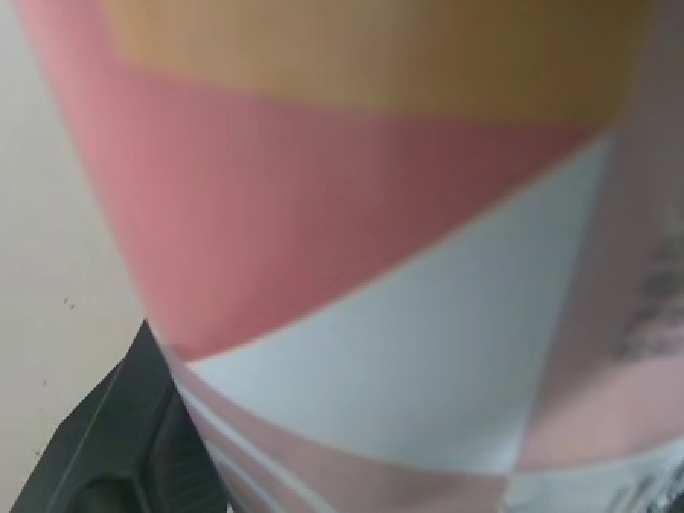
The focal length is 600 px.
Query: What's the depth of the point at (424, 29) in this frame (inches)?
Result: 1.4 in.
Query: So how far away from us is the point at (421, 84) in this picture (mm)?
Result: 39 mm.
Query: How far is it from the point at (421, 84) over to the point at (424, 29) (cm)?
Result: 0.3 cm.
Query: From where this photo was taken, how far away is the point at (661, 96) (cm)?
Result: 3.8 cm.
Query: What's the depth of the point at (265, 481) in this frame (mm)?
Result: 63 mm.
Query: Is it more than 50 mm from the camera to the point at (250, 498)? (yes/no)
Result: Yes.
